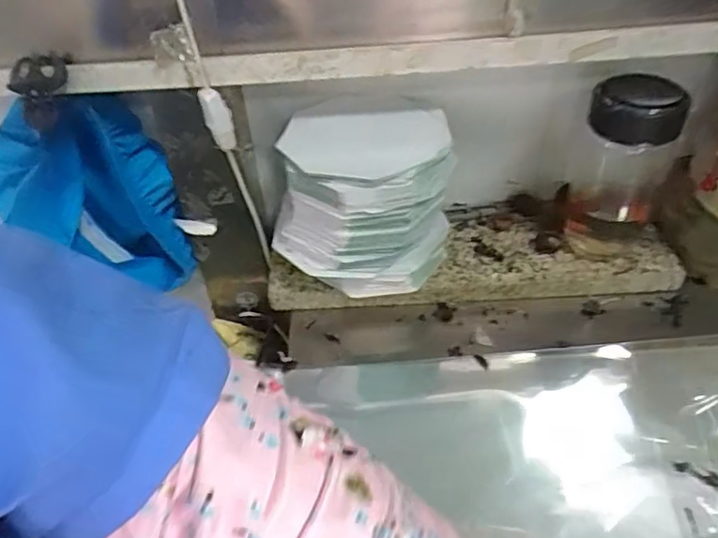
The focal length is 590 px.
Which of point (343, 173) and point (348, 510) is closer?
point (348, 510)

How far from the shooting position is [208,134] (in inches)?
24.05

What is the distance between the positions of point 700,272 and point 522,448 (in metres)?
0.317

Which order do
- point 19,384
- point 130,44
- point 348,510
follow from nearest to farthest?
1. point 19,384
2. point 348,510
3. point 130,44

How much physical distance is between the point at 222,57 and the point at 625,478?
544mm

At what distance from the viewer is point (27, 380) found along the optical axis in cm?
17.4

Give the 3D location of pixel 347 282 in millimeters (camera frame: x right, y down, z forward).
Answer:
(-12, 14, 605)

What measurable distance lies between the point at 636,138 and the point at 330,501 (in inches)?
20.98

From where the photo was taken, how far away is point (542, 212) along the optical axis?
0.710m

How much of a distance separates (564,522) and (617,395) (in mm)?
126

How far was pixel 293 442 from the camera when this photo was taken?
226 mm

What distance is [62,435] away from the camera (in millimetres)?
177

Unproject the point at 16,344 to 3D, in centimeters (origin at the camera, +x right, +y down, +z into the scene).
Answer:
(-10.2, 2.2, 17.3)

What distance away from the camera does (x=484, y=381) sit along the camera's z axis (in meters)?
0.570

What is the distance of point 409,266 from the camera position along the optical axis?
59.2 cm

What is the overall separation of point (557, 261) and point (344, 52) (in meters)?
0.322

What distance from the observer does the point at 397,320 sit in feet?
2.099

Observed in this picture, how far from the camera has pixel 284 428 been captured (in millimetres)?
227

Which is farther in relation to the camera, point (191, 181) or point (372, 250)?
point (191, 181)

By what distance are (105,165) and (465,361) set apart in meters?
0.437

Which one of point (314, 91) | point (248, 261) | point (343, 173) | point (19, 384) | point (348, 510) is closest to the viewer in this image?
point (19, 384)

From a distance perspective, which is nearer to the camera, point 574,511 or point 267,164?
point 574,511

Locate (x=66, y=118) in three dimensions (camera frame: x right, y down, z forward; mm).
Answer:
(-307, -158, 610)
